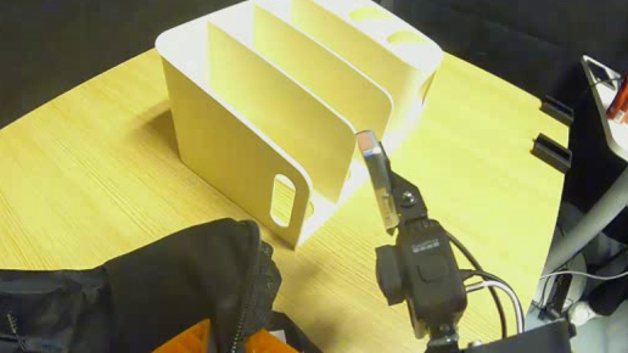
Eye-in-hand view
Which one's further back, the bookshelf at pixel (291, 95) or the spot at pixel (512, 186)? The spot at pixel (512, 186).
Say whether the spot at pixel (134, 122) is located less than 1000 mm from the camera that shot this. Yes.
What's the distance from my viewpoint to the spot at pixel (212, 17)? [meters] 0.432 m.
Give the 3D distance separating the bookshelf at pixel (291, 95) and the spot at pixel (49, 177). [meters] 0.355 m.
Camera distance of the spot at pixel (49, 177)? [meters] 0.447 m.
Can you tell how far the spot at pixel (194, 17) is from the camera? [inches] 26.8 in.
